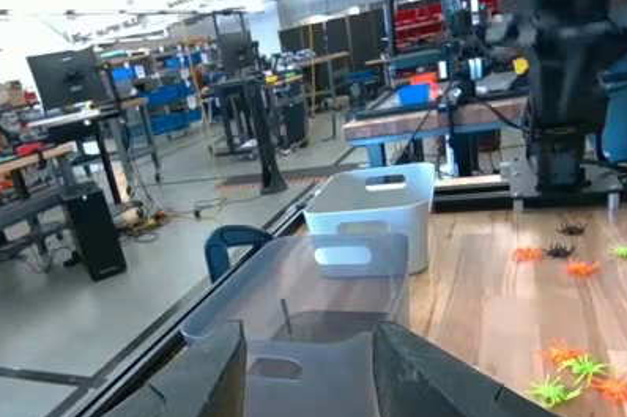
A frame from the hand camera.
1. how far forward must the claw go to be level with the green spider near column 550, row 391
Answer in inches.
Close to 8.0 in.
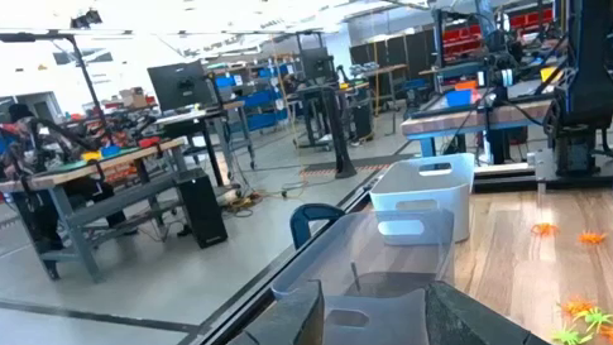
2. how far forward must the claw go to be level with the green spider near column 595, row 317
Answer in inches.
Close to 8.7 in.
